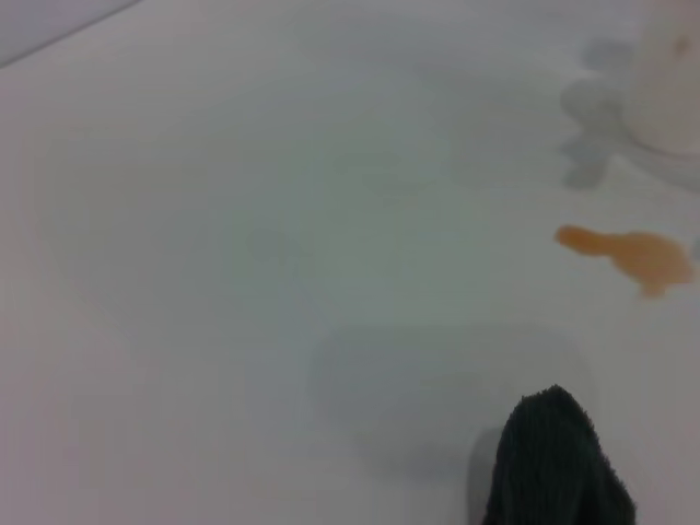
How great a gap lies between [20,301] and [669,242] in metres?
0.278

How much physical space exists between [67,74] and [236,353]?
22.8 cm

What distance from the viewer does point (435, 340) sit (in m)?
0.257

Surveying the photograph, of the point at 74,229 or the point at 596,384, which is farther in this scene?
the point at 74,229

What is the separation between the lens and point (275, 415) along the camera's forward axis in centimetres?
22.9

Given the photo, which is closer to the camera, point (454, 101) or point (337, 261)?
point (337, 261)

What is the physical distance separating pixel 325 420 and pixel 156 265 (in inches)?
4.01

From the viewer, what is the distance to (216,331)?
25.4 cm

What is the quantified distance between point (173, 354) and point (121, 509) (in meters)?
0.059

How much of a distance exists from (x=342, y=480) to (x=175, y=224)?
14.1 cm

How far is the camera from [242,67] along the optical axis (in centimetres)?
40.1

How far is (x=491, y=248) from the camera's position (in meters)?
0.297

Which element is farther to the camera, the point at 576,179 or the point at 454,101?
the point at 454,101

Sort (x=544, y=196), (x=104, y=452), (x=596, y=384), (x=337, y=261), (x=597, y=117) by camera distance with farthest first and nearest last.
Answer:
(x=597, y=117) > (x=544, y=196) > (x=337, y=261) > (x=596, y=384) > (x=104, y=452)

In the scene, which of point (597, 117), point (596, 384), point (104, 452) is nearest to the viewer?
point (104, 452)

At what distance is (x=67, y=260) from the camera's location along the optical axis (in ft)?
0.907

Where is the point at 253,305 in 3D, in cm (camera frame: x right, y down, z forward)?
(-3.6, 1.6, 26.4)

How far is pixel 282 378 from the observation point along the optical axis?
240 mm

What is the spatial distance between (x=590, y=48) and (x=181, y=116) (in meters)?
0.271

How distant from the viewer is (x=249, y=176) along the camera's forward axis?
325mm

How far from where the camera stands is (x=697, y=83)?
32.5 centimetres

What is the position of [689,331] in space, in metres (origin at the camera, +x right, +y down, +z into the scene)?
(0.138, 0.026, 0.267)

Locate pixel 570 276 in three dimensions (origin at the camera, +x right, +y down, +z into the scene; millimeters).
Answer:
(97, 5, 287)
